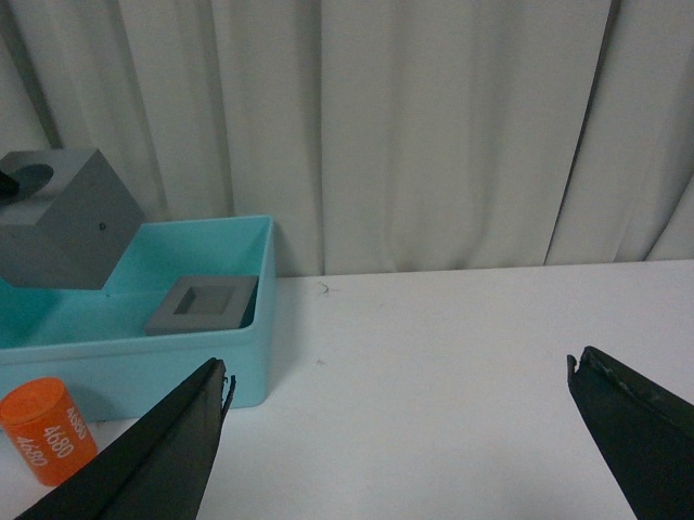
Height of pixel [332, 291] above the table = 0 centimetres.
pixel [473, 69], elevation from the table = 27 centimetres.
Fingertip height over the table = 26 centimetres.
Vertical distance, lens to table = 34 centimetres.
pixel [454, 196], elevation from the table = 12 centimetres.
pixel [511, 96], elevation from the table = 24 centimetres.
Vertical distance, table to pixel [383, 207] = 11 centimetres.
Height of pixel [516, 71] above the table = 27 centimetres.
